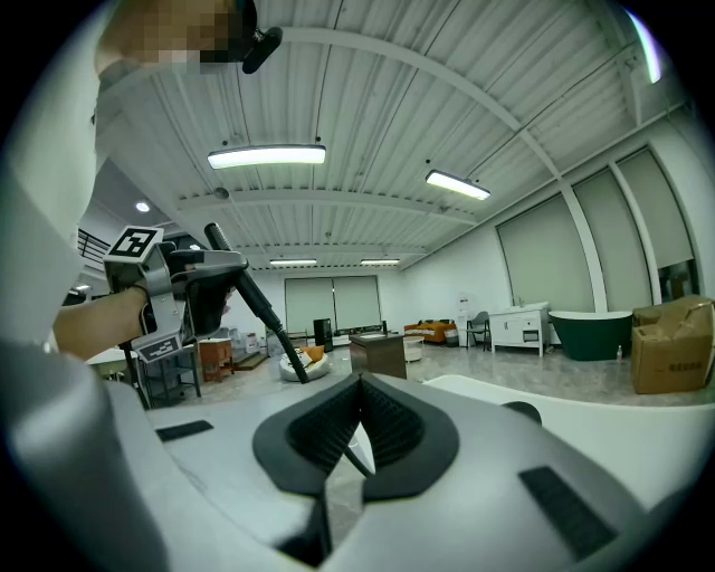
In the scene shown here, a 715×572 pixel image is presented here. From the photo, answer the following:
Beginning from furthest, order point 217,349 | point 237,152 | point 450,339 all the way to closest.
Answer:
point 450,339 → point 217,349 → point 237,152

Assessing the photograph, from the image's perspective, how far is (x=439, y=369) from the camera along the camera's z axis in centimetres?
254.7

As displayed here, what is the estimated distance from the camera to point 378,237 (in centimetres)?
411.2

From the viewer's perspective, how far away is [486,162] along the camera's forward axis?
5.625 ft

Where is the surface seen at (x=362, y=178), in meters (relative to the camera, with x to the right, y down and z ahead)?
(0.034, -1.602, 2.189)

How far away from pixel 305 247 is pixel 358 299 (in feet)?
8.697

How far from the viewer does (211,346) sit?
2391 mm

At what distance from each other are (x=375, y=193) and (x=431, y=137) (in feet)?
3.977

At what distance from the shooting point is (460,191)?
2040 millimetres

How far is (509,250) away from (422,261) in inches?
112.51

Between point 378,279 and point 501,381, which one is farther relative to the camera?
point 378,279

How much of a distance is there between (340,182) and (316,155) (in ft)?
2.820

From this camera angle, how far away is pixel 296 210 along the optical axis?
2708 mm

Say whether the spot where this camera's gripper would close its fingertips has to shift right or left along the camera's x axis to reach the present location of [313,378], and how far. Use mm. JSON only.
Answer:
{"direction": "left", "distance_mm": 805}

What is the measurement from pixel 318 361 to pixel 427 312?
3.812m

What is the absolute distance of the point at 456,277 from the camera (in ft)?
13.755

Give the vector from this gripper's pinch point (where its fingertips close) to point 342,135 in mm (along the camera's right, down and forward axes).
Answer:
(-190, -1755, 1387)

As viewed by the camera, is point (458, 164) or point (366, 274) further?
point (366, 274)

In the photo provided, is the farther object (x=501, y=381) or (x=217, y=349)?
(x=217, y=349)

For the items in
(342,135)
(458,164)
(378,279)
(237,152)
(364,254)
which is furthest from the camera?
(378,279)

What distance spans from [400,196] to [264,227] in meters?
2.670

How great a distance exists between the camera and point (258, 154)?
4.077 feet

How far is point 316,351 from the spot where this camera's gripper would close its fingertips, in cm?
341.5

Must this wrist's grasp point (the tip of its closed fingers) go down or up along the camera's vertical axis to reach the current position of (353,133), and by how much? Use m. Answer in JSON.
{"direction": "up", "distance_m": 1.771}

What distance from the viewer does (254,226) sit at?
2.913m

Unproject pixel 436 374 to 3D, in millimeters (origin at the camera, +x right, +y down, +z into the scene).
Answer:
(1180, 1334, 2336)

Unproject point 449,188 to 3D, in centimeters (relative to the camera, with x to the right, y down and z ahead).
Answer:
(123.9, -139.8, 198.3)
